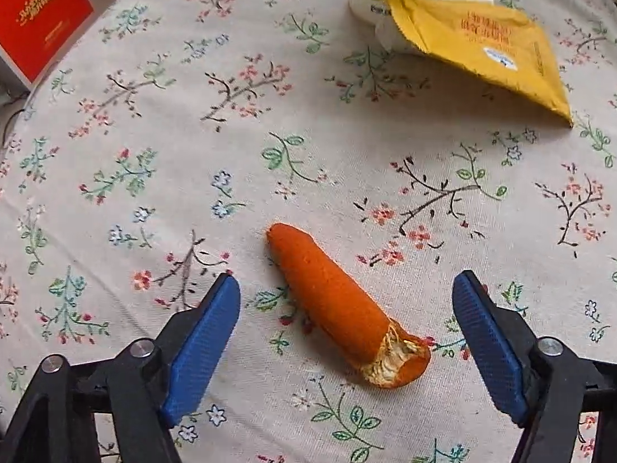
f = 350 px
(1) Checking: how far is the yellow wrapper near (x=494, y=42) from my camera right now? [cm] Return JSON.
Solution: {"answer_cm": 17}
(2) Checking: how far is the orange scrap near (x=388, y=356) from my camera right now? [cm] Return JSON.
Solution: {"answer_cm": 12}
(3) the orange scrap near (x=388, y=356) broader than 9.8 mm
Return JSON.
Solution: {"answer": true}
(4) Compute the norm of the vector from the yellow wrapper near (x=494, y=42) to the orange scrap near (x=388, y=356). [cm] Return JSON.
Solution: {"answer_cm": 17}
